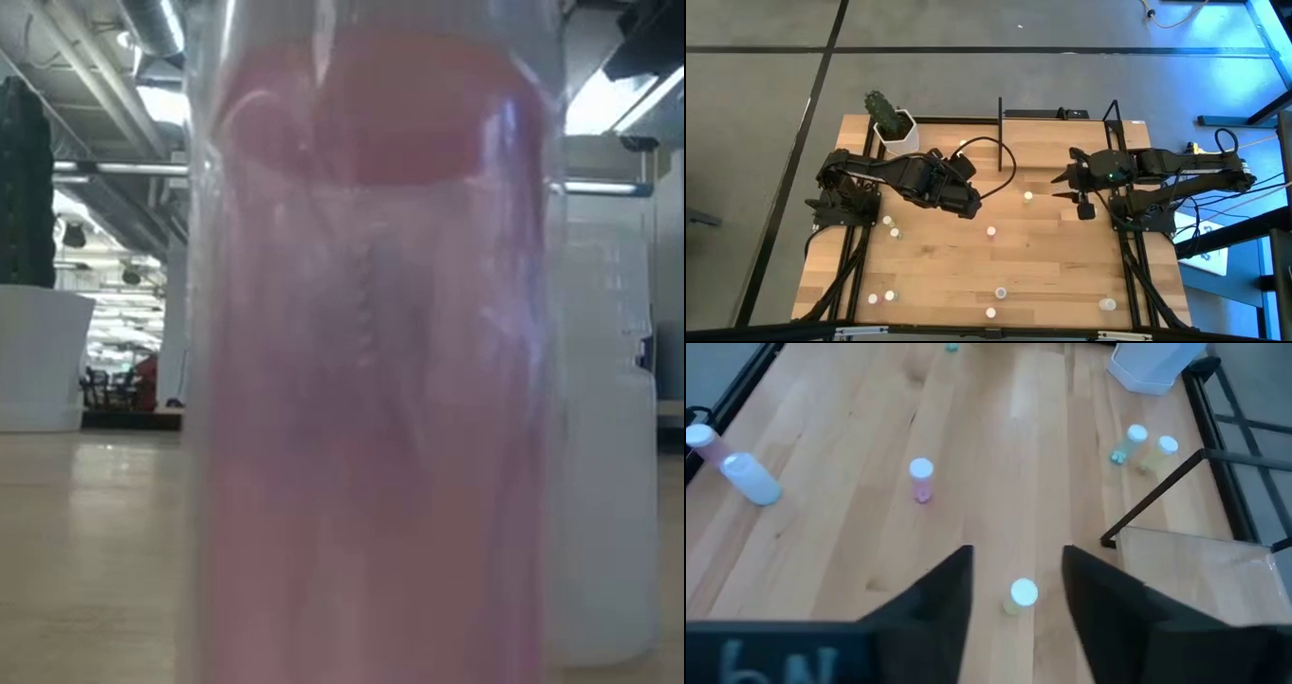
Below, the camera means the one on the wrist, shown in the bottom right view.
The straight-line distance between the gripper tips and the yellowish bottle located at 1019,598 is 8 in.
